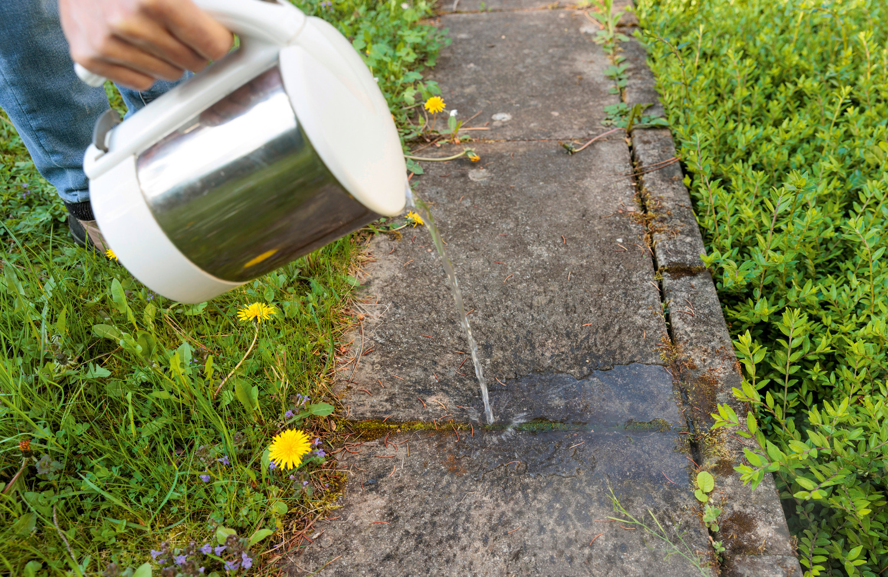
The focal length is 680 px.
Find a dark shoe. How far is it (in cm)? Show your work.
Pixel: (85, 228)
Edges: (71, 202), (103, 255)
Size in the image = √((103 − 71)² + (255 − 202)²) = 62 px
True size ≈ 8.4 cm
Depth = focal length × true size / size in the image = 680 × 8.4 / 62 = 92.1 cm
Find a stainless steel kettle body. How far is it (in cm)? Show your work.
Pixel: (246, 185)
Edges: (138, 155), (377, 217)
Size in the image = √((377 − 138)² + (217 − 155)²) = 247 px
True size ≈ 18.8 cm
Depth = focal length × true size / size in the image = 680 × 18.8 / 247 = 51.8 cm
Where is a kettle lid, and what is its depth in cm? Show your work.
Pixel: (344, 116)
Edges: (302, 31), (394, 214)
Size in the image = √((394 − 302)² + (214 − 31)²) = 205 px
True size ≈ 15.1 cm
Depth = focal length × true size / size in the image = 680 × 15.1 / 205 = 50.1 cm
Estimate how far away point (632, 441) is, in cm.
73.3
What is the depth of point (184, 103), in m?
0.508
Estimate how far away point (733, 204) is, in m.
0.952
